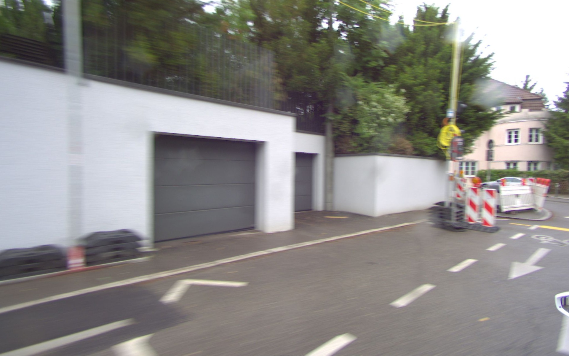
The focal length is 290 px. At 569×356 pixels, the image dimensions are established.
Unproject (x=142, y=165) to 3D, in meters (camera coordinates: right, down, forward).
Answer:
(-2.52, -0.25, 5.12)

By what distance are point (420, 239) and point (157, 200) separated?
5841mm

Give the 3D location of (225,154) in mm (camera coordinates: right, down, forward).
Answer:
(-1378, -568, 6615)

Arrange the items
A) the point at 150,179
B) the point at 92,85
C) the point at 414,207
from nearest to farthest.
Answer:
the point at 92,85 < the point at 150,179 < the point at 414,207

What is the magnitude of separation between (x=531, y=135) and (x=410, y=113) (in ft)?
84.8

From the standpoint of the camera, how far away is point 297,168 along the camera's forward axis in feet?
35.4

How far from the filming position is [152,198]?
5.55 metres

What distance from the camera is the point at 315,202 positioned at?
36.4ft

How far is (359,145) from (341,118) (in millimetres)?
1142

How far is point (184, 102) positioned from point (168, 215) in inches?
85.0

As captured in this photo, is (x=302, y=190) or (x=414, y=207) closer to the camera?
(x=302, y=190)

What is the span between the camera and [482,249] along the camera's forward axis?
6.10 metres

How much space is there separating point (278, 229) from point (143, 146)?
11.6 ft

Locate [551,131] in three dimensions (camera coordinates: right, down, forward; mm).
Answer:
(23921, -4243, 26414)

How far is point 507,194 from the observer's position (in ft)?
37.9

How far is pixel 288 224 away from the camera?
742 cm

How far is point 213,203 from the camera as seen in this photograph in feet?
21.2

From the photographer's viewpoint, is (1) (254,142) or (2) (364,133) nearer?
(1) (254,142)

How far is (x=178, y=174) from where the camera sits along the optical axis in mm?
5962

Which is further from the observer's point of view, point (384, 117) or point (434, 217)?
point (384, 117)

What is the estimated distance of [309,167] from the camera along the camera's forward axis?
1112 centimetres

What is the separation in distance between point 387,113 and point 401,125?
4.96 feet

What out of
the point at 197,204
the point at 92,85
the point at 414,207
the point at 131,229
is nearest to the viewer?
the point at 92,85
